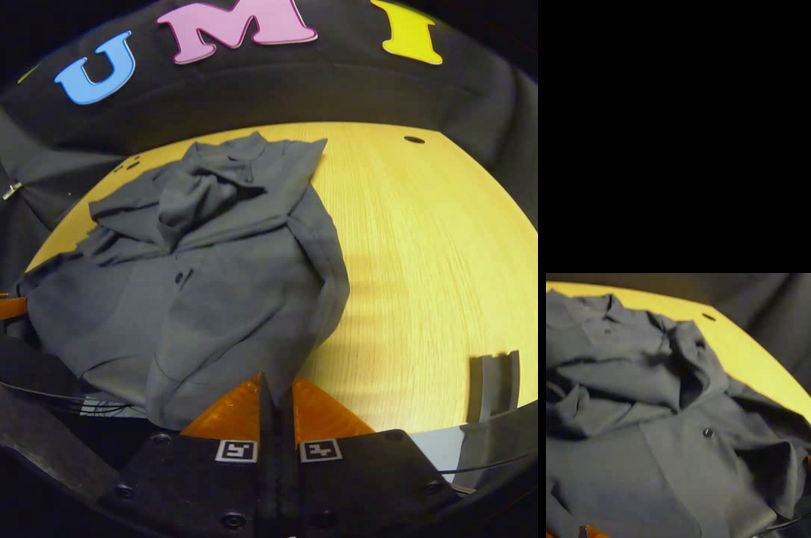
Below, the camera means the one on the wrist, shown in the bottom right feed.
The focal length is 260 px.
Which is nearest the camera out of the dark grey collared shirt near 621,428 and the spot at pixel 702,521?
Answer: The spot at pixel 702,521
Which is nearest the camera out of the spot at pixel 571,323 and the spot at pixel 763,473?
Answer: The spot at pixel 763,473
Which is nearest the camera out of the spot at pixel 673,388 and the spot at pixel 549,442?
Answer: The spot at pixel 549,442
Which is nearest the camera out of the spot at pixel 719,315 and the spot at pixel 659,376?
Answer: The spot at pixel 659,376
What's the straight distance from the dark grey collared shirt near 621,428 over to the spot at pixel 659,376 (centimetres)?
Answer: 9.0 centimeters
